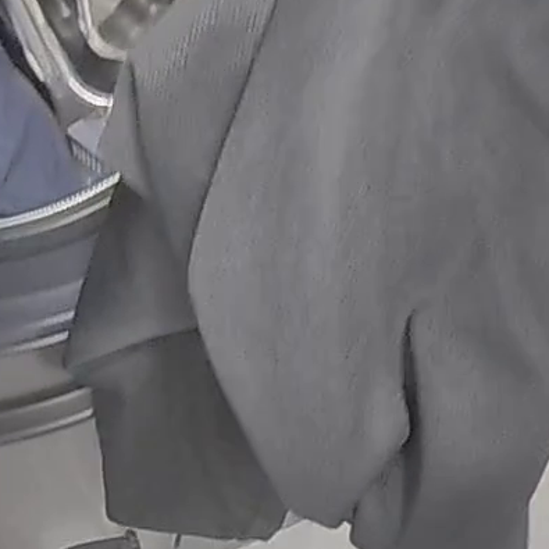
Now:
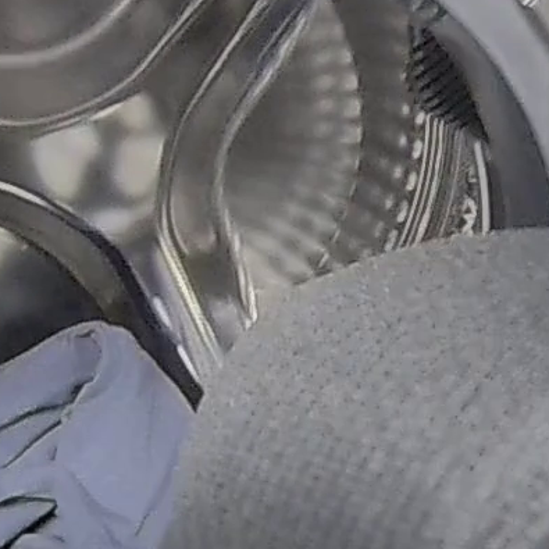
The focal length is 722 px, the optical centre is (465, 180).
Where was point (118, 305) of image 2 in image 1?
out of view
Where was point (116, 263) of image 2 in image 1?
out of view
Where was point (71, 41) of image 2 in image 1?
out of view
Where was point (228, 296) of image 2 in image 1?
out of view
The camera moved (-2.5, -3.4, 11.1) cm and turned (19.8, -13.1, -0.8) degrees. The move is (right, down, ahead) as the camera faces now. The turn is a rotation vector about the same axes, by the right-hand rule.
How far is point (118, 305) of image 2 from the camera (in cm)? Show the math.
In image 1: out of view, so can't triangulate
Estimated depth ≈ 44.4 cm
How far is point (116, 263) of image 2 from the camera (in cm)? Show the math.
In image 1: out of view, so can't triangulate
Estimated depth ≈ 43.4 cm
